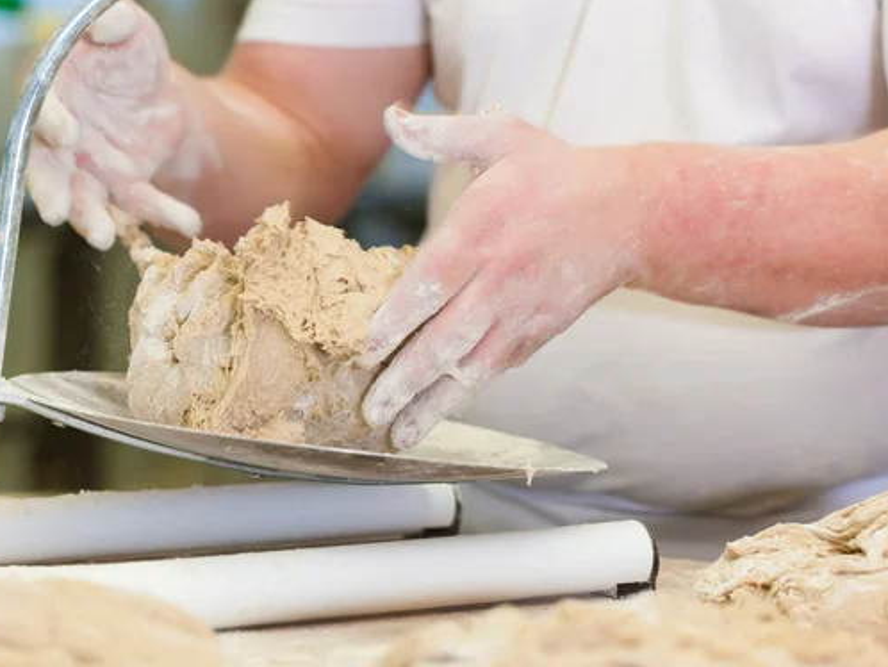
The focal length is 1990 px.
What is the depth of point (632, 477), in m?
1.422
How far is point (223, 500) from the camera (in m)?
1.204
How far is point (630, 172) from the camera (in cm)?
112.4
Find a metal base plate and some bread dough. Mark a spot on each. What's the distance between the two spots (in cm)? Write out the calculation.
Metal base plate: at (282, 457), depth ≈ 107.6 cm
Bread dough: at (259, 334), depth ≈ 112.9 cm
Difference in the image plane ≈ 6.8 cm
Depth difference = 112.9 − 107.6 = 5.3 cm
Total distance = √(difference in the image plane² + depth difference²) = √(6.8² + 5.3²) = 8.6 cm
